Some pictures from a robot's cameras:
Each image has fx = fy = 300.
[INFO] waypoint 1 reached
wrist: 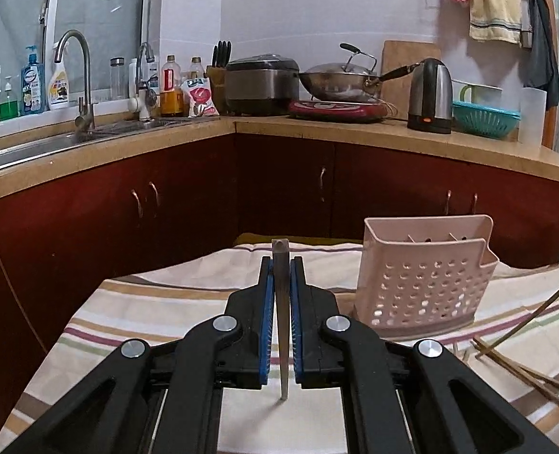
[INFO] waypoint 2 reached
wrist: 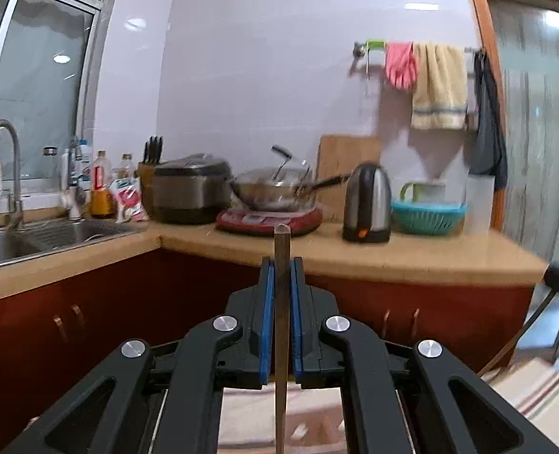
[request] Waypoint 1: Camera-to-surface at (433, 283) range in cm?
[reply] 29.9 cm.
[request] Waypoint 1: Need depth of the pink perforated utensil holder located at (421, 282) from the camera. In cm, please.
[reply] 29.5 cm.
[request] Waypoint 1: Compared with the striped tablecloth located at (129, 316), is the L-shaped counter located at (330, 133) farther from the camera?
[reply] Yes.
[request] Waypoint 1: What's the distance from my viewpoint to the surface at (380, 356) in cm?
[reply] 6.6 cm.
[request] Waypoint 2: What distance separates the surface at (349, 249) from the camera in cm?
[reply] 76.8 cm.
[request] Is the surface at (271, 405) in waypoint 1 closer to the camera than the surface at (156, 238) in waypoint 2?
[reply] Yes.
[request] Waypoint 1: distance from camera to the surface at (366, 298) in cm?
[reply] 32.1 cm.
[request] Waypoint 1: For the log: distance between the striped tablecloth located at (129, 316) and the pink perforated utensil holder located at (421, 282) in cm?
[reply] 37.7 cm.
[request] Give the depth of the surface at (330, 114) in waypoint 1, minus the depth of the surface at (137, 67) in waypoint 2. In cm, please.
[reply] -42.4 cm.
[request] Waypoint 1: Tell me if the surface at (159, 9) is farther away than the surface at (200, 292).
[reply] Yes.
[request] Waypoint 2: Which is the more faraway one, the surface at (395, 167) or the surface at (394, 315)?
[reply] The surface at (395, 167).
